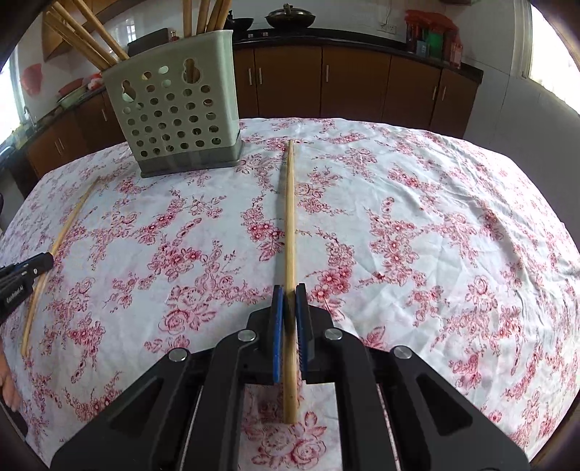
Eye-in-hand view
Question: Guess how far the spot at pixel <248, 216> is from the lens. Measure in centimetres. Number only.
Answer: 17.5

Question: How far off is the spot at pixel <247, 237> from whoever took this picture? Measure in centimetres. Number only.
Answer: 16.1

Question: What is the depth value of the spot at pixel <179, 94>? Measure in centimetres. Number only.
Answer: 15.4

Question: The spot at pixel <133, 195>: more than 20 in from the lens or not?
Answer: No

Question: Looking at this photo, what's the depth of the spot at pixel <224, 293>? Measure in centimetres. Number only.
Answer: 13.1

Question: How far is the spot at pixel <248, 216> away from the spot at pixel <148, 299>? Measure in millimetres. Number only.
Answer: 99

